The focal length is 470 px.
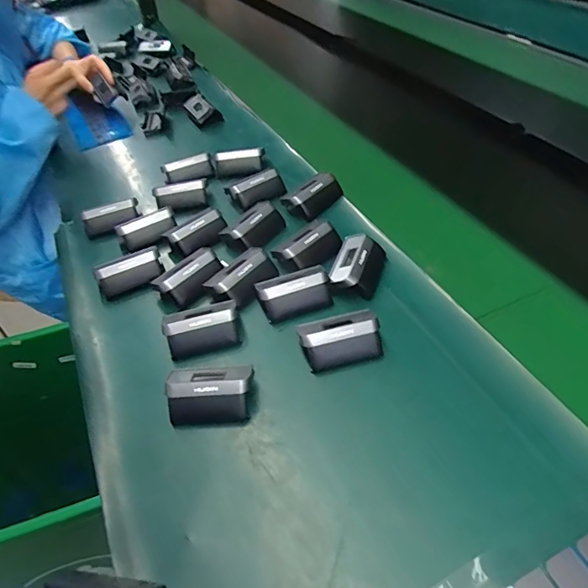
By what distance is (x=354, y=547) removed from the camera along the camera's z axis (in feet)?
1.054

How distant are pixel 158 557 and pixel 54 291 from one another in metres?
0.730

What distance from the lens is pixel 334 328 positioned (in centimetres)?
42.3

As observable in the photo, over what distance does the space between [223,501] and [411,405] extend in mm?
172

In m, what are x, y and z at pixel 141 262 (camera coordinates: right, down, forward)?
(-0.171, -0.035, 0.523)

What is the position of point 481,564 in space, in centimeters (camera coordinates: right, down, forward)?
(12.2, 17.6, 30.4)

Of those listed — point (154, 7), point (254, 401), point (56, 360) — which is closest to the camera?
point (254, 401)

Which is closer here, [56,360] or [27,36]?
[56,360]

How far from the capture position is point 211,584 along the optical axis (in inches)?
12.18

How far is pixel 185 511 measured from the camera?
13.72 inches

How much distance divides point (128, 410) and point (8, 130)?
57.4 cm

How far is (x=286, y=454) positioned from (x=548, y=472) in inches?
7.86

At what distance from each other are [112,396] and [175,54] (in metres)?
0.931

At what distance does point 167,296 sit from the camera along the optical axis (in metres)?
0.515

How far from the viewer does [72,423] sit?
0.865 m

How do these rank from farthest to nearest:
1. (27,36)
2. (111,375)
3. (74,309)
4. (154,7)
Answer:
1. (154,7)
2. (27,36)
3. (74,309)
4. (111,375)

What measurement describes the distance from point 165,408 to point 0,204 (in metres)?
0.588

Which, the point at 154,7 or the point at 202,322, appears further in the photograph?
the point at 154,7

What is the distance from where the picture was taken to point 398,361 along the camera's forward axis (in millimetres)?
429

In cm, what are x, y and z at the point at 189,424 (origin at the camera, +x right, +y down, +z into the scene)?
(-8.9, 11.1, 39.8)

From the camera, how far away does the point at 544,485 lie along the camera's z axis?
34.4 centimetres

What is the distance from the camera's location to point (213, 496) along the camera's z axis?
1.160 feet
